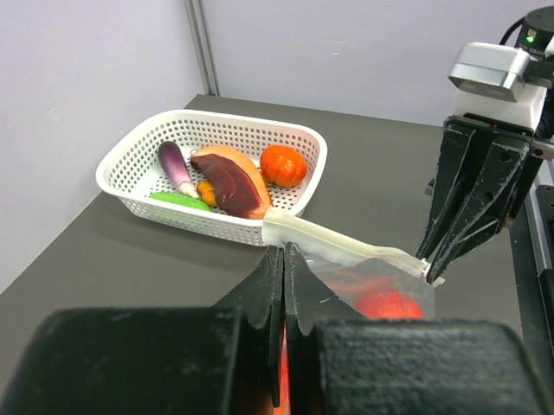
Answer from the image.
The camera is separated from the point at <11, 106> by four hundred sixty millimetres.
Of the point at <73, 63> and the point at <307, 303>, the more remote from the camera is the point at <73, 63>.
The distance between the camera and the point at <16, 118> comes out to four hundred sixty-nine millimetres.
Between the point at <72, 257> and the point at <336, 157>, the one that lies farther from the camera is the point at <336, 157>.
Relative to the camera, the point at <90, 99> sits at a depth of five hundred seventy-seven millimetres.
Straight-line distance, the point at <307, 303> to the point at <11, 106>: five hundred fifty-six millimetres.
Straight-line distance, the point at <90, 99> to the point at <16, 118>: one hundred thirty-two millimetres.
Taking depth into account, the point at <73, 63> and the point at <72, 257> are three hundred nine millimetres apart.
